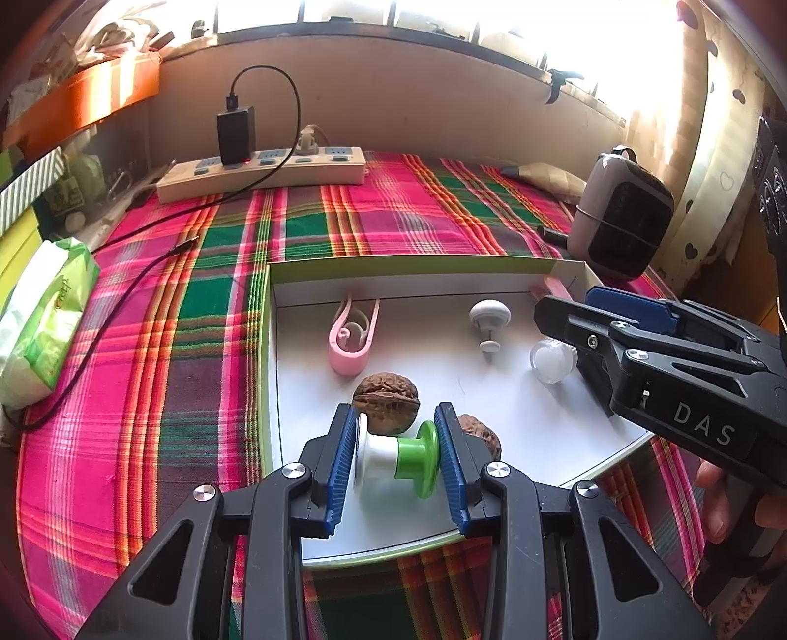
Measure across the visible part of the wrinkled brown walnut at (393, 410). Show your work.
Actual size: about 2.9 cm
Edges: (371, 375), (405, 430)
Apparent size = sqrt((405 - 371)^2 + (430 - 375)^2) = 65 px
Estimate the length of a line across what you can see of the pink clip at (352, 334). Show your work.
Actual size: about 2.2 cm
Edges: (330, 330), (372, 339)
Apparent size = sqrt((372 - 330)^2 + (339 - 330)^2) = 43 px
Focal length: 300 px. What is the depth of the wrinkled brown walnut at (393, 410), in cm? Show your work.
Depth = focal length * actual size / apparent size = 300 * 2.9 / 65 = 13.4 cm
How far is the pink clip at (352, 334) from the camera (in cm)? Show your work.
Depth = focal length * actual size / apparent size = 300 * 2.2 / 43 = 15.3 cm
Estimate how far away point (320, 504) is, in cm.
6.9
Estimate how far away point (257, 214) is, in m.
0.251
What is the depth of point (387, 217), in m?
0.266
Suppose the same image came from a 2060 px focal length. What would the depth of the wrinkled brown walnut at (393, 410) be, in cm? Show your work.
Depth = focal length * actual size / apparent size = 2060 * 2.9 / 65 = 91.9 cm
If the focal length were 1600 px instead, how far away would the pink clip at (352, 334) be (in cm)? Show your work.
Depth = focal length * actual size / apparent size = 1600 * 2.2 / 43 = 81.9 cm
